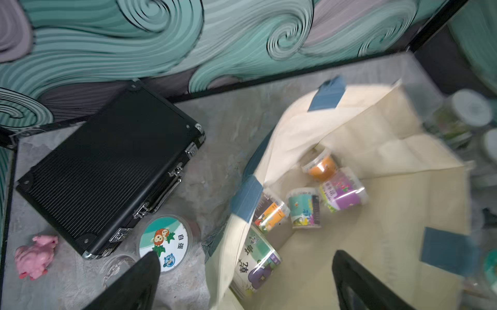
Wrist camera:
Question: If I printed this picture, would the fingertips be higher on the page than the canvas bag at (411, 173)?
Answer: No.

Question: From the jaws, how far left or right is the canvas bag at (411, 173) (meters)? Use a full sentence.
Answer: Lining my fingers up with the canvas bag at (411, 173) takes a sideways move of 0.241 meters right.

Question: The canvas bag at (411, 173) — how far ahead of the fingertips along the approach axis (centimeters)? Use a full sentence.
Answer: The axial distance from the jaws to the canvas bag at (411, 173) is 15.2 centimeters.

